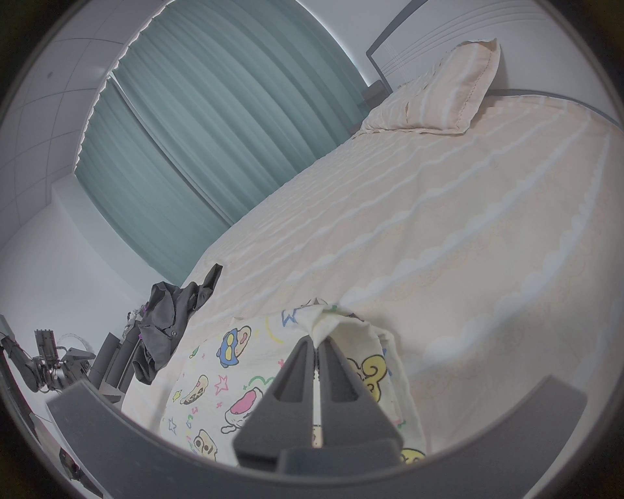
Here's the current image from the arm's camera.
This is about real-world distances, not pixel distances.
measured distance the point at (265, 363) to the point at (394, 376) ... 93 mm
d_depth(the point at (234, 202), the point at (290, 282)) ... 1258 mm
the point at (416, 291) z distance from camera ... 124 mm
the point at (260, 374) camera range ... 113 mm
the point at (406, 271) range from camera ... 142 mm
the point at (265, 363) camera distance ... 114 mm
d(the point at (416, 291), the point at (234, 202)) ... 1677 mm
